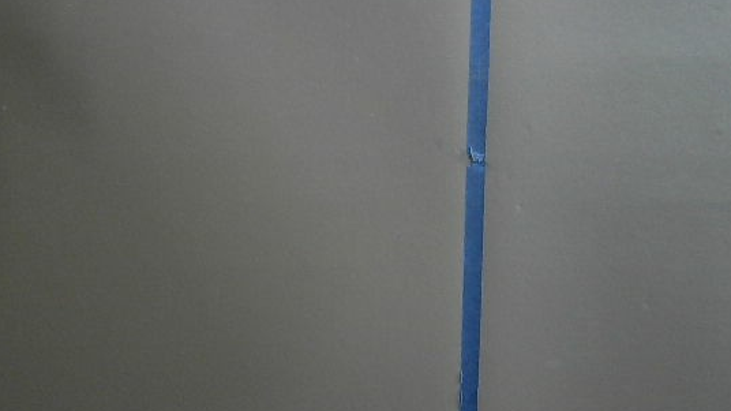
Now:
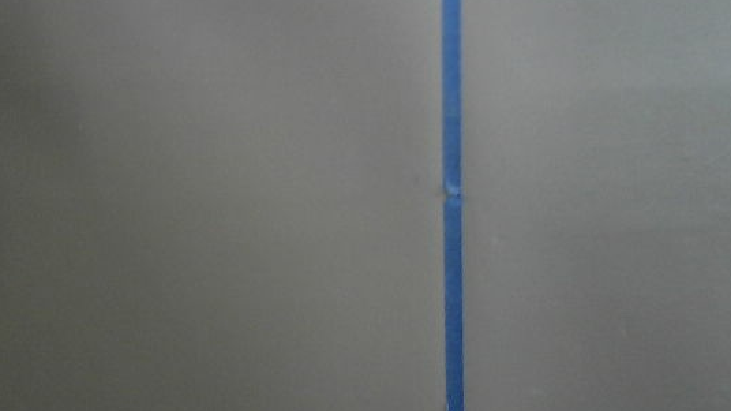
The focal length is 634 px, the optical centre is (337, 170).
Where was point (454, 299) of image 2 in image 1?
[473, 268]
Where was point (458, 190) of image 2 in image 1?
[482, 156]
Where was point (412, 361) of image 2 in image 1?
[428, 329]
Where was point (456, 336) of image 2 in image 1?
[473, 305]
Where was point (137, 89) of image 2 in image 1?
[152, 41]
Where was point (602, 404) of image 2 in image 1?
[617, 378]
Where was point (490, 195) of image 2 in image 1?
[514, 163]
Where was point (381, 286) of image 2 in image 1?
[399, 252]
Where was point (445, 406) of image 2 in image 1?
[459, 375]
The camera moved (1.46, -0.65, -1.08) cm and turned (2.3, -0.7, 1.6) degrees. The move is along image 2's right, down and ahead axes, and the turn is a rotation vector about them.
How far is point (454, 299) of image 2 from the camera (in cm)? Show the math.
In image 1: (473, 268)
Lens distortion: small
Corrected for the turn = (473, 268) rotated by (-2.3, 0.7, -1.6) degrees = (485, 291)
Disparity in x = 485 - 454 = 31 px
Pixels from centre = 485 - 337 = 148 px
Depth = (focal length * move right - pixels from centre * move ahead) / disparity = (634 * 1.46 - 148 * (-1.08)) / 31 = (925.64 - (-159.84)) / 31 = 1085.48 / 31 = 35.0 cm
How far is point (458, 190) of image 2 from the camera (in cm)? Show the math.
In image 1: (482, 156)
Lens distortion: small
Corrected for the turn = (482, 156) rotated by (-2.3, 0.7, -1.6) degrees = (490, 177)
Disparity in x = 490 - 458 = 32 px
Pixels from centre = 490 - 337 = 153 px
Depth = (focal length * move right - pixels from centre * move ahead) / disparity = (634 * 1.46 - 153 * (-1.08)) / 32 = (925.64 - (-165.24)) / 32 = 1090.88 / 32 = 34.1 cm
